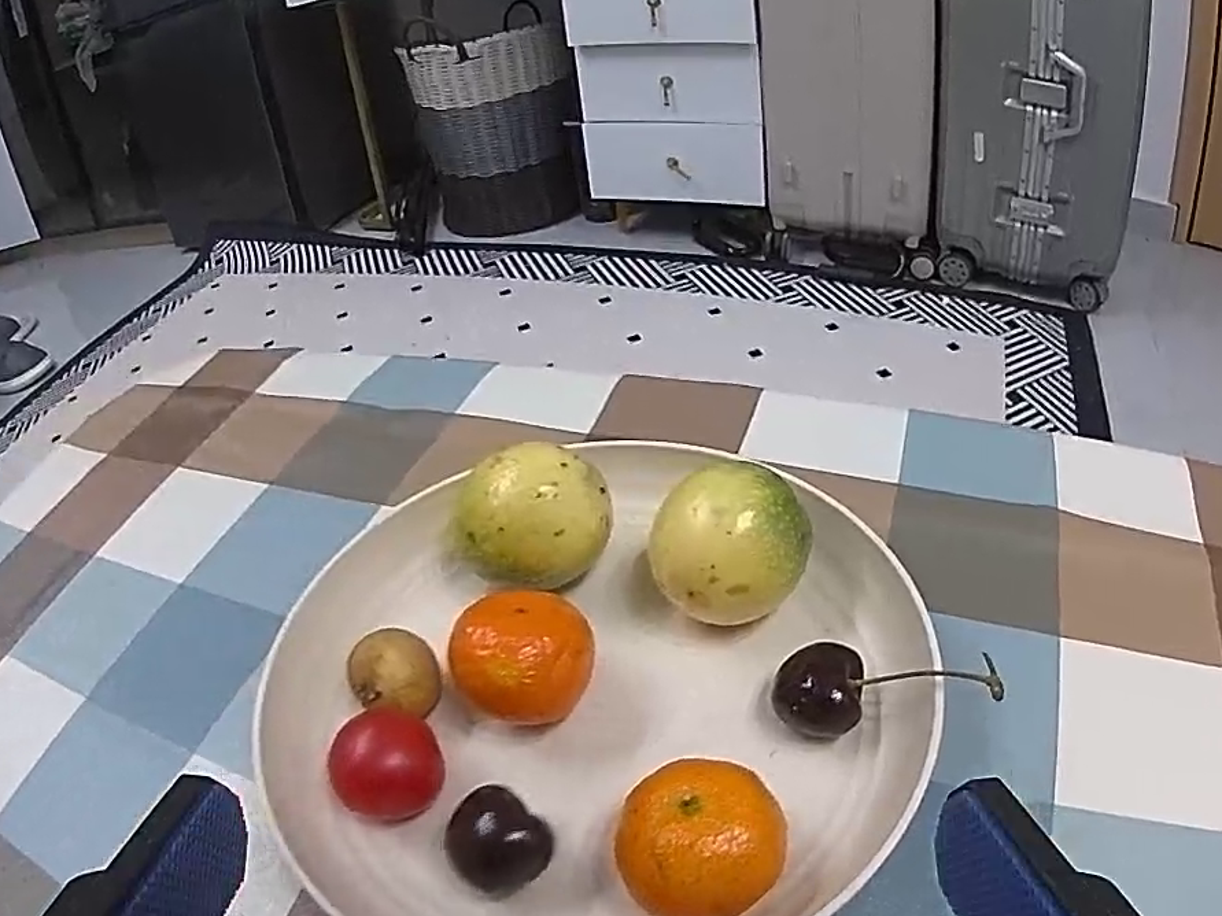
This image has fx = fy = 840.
Of the red tomato at (387, 765) and the white plate at (676, 684), the more distant from the viewpoint is the white plate.
The true width of the red tomato at (387, 765) is 1.6 inches.
